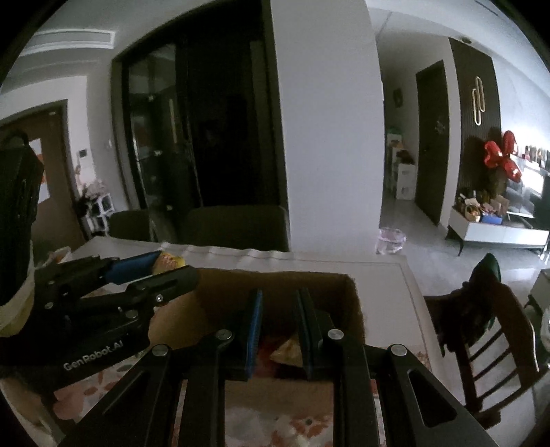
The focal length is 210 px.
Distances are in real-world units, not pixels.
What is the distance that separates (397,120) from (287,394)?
169.97 inches

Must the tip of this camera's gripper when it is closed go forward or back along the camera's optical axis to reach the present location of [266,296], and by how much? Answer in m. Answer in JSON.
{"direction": "forward", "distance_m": 0.157}

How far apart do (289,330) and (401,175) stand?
3.28 m

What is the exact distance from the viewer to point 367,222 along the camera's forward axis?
4.226ft

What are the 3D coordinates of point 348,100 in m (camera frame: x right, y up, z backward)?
(0.386, 0.756, -0.956)

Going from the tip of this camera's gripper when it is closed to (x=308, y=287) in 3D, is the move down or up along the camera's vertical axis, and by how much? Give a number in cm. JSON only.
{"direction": "down", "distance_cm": 3.0}

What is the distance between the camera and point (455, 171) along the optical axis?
62.12 inches

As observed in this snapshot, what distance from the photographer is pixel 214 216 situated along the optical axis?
665mm

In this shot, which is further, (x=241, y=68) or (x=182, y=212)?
(x=182, y=212)

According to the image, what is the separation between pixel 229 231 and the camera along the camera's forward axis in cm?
65.6

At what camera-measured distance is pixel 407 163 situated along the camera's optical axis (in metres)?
2.77

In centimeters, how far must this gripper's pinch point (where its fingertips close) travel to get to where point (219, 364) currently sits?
7.0

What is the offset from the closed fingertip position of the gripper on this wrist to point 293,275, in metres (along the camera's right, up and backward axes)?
(0.018, -0.012, -0.138)

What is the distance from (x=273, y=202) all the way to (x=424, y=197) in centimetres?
236.6

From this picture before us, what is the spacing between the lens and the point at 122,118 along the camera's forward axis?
1306 mm

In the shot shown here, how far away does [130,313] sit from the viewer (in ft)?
0.24

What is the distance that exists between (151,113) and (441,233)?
3.20m

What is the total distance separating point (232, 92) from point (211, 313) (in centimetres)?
143.1

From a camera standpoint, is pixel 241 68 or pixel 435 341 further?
pixel 241 68

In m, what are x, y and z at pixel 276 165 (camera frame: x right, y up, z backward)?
(-0.009, 0.428, -1.234)

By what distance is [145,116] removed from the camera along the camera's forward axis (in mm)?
1320

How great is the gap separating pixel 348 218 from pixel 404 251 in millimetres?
926

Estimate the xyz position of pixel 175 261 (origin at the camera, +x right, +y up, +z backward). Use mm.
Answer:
(-90, -21, -168)

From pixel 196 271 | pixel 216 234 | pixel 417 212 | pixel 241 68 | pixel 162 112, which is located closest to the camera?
pixel 196 271

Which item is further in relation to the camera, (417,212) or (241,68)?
(417,212)

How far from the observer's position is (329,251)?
1.45m

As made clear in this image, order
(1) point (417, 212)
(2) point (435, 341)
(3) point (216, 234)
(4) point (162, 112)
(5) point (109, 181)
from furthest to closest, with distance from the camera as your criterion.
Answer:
(1) point (417, 212), (5) point (109, 181), (4) point (162, 112), (3) point (216, 234), (2) point (435, 341)
